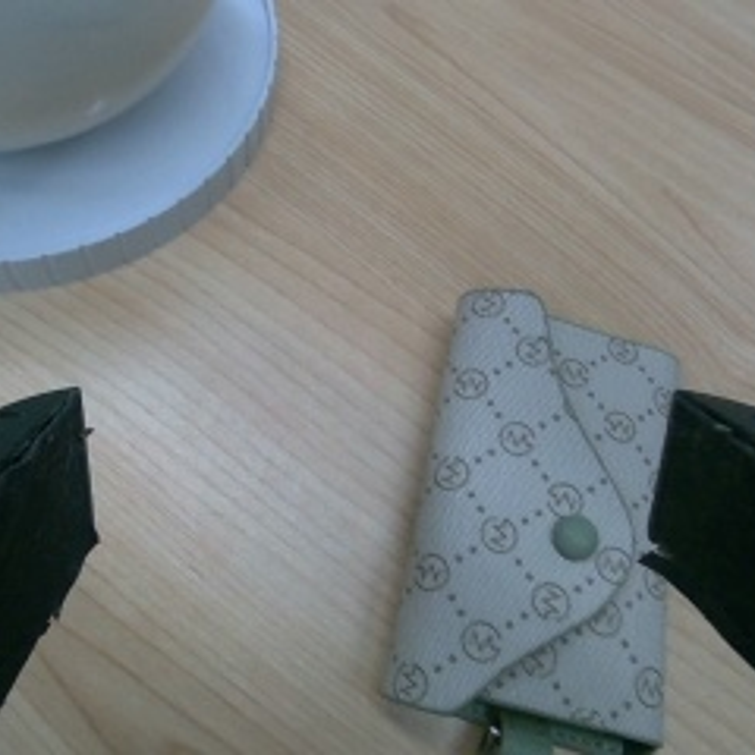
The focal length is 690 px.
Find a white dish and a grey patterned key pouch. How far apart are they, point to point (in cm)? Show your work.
White dish: pixel (29, 218), depth ≈ 18.6 cm
Grey patterned key pouch: pixel (526, 655), depth ≈ 14.6 cm
Offset in the image plane ≈ 16.0 cm
Depth offset = 18.6 - 14.6 = 4.0 cm
Straight-line distance = sqrt(offset in the image plane^2 + depth offset^2) = sqrt(16.0^2 + 4.0^2) = 16.5 cm
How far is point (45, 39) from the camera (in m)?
0.138
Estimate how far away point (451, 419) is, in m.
0.171
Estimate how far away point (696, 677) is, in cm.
17.3
